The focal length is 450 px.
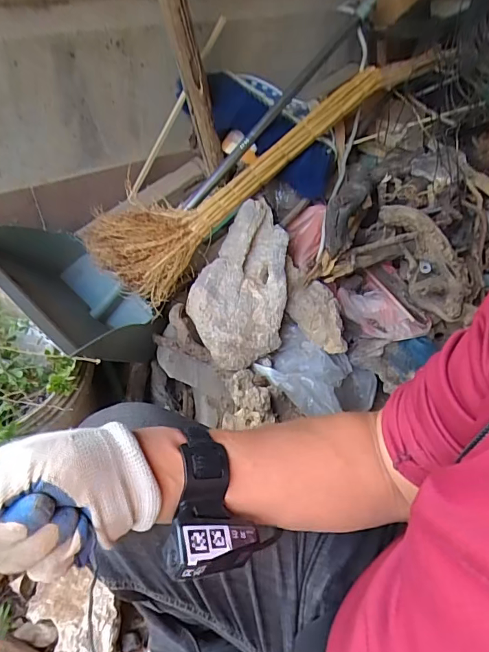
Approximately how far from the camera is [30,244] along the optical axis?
721 mm

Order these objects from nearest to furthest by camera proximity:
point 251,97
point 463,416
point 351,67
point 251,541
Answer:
1. point 463,416
2. point 251,541
3. point 251,97
4. point 351,67

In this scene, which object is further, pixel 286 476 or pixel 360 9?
pixel 360 9

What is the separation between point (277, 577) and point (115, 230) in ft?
1.737

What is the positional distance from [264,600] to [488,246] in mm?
693

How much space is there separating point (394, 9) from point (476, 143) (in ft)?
0.904

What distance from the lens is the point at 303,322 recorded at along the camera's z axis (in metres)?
0.686

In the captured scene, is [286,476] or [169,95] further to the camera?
[169,95]

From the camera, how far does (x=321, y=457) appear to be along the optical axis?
350 mm

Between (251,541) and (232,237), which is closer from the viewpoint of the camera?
(251,541)

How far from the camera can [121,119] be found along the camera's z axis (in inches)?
34.07

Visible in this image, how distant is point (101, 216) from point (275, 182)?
29.9 centimetres

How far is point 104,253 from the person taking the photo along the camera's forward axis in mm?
693

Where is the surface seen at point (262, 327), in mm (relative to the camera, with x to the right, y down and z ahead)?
(27, 2, 659)

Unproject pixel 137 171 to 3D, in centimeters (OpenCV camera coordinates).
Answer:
(-20.8, -30.0, 86.5)

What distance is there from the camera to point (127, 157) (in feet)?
3.015

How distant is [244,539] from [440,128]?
2.594 ft

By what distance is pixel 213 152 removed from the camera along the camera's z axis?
0.828 metres

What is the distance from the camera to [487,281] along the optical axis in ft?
2.566

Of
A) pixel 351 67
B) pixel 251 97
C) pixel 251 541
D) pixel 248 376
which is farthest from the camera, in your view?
pixel 351 67

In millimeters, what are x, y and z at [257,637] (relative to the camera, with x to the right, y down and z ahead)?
(12, 286, 411)

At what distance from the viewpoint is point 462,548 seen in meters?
0.211

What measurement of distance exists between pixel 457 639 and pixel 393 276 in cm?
63.6
